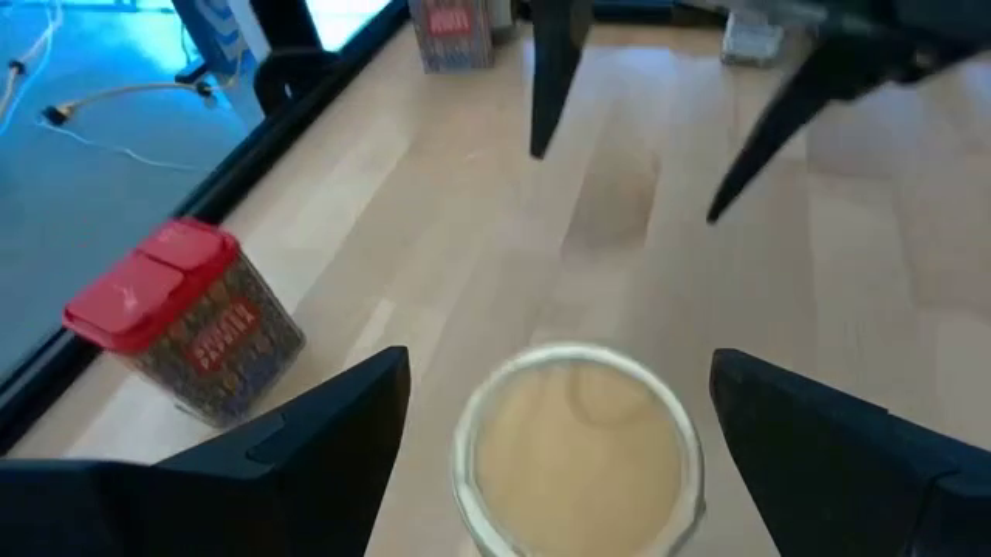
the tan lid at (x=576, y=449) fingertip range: 2.2 centimetres.
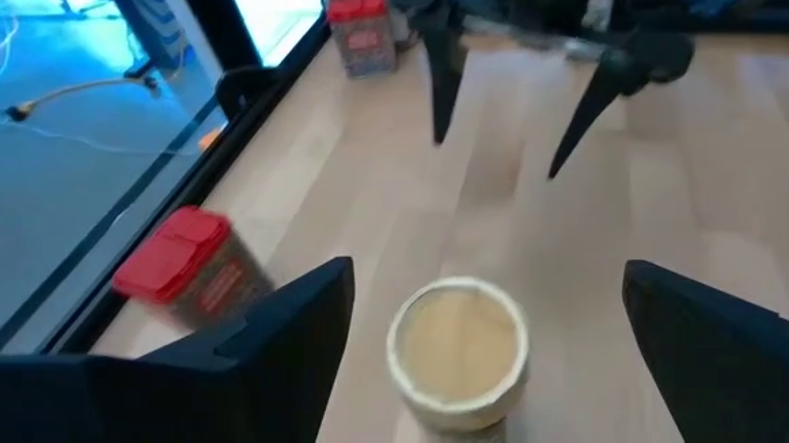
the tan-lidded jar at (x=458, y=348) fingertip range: 7.9 centimetres.
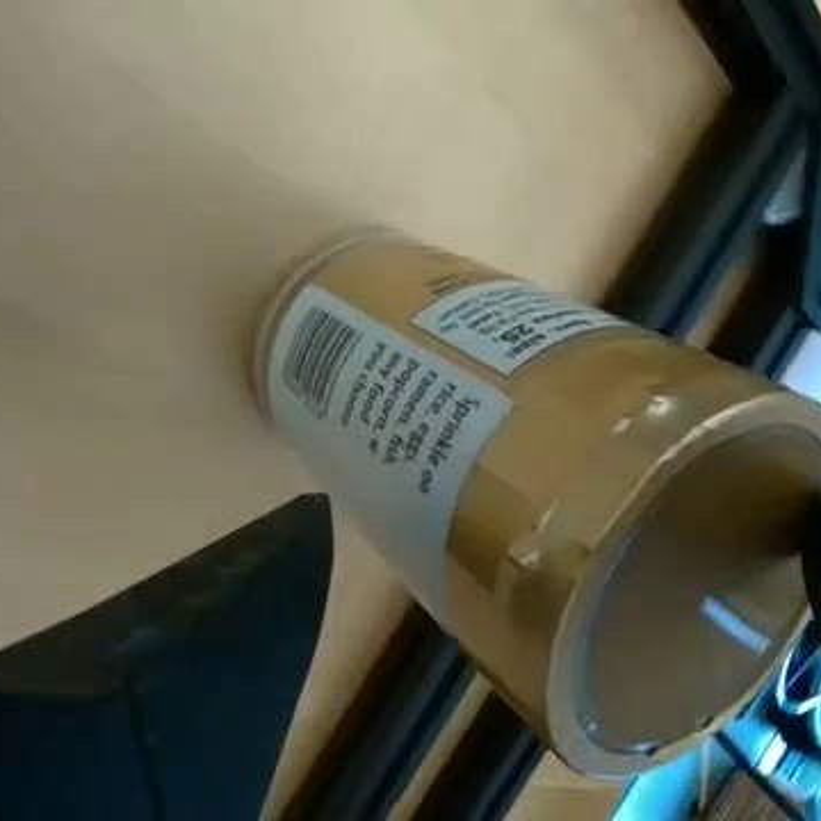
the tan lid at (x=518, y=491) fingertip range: 1.8 centimetres.
